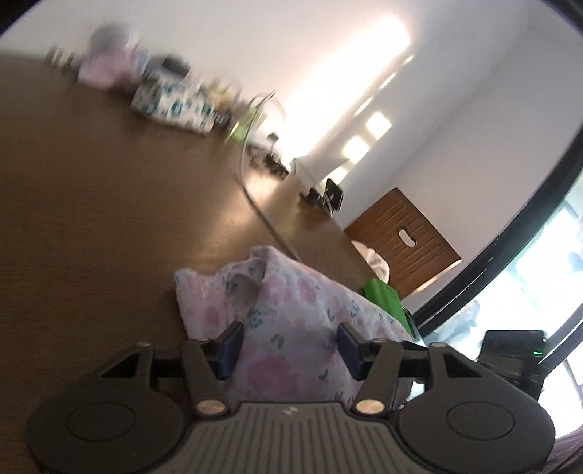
* **which nearer the surface at (108, 283) or the surface at (217, 174):** The surface at (108, 283)
* **farther one between the surface at (175, 149) and the surface at (384, 245):** The surface at (384, 245)
* **camera-to-surface at (450, 86) distance:** 37.2 inches
* **3D distance between the surface at (384, 245) and the surface at (160, 102):** 32.8 inches
* **the surface at (160, 102) depth (from camera):** 13.8 inches
* **the surface at (371, 100) depth:** 33.5 inches
